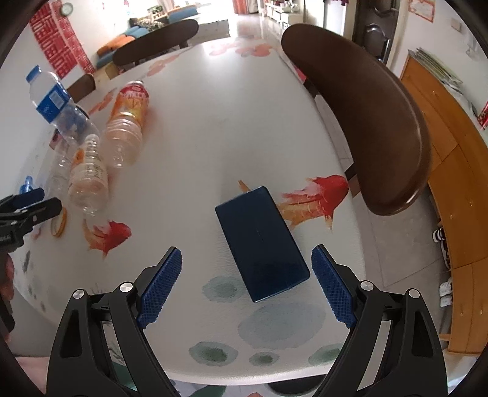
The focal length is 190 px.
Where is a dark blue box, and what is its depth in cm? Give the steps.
Location: (262, 241)
Edges: (232, 256), (289, 231)
Span in pixels = √((289 - 232)² + (256 - 231)²) = 62 px
True span ≈ 5.2 cm
Distance = focal length × true span / span in pixels = 190 × 5.2 / 62 = 15.9 cm
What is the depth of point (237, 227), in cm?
16.0
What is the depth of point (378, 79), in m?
0.150
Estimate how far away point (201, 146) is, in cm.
23.0
